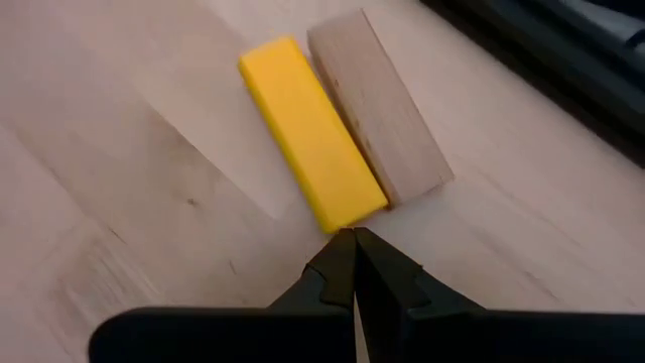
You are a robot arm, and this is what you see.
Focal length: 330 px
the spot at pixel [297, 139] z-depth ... 4.7 inches
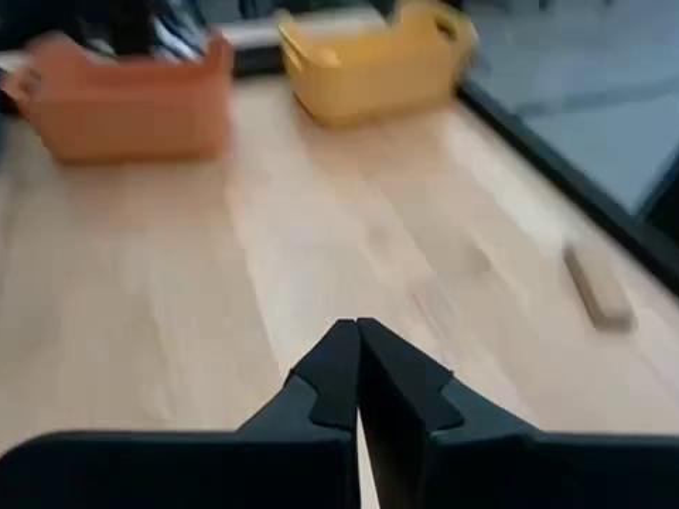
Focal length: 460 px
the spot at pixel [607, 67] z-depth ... 103.7 inches
